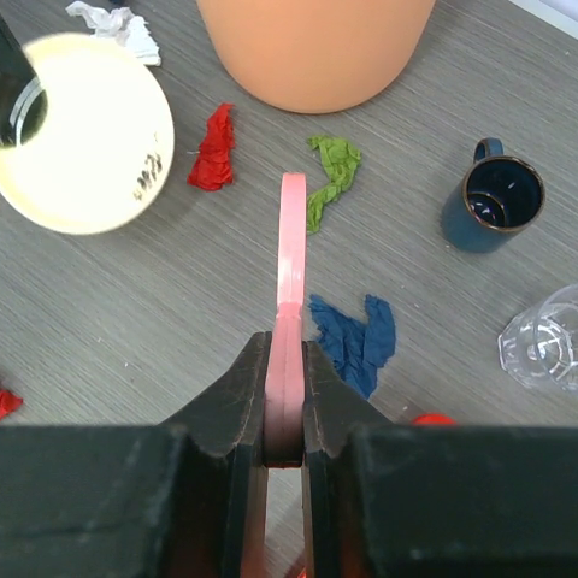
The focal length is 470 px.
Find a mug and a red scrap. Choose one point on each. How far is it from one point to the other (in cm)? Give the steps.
Mug: pixel (497, 199), depth ~ 41.5 cm
Red scrap: pixel (211, 174), depth ~ 43.8 cm
Gap across the image ~ 25.8 cm
Depth gap = 43.8 - 41.5 = 2.3 cm
Straight-line distance = sqrt(gap across the image**2 + depth gap**2) = sqrt(25.8**2 + 2.3**2) = 25.9 cm
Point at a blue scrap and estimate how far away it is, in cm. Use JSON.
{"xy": [358, 348], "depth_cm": 40.9}
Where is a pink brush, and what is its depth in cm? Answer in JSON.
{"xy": [283, 420], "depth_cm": 10.2}
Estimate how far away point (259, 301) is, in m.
0.43
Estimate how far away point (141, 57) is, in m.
0.47
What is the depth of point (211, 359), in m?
0.42
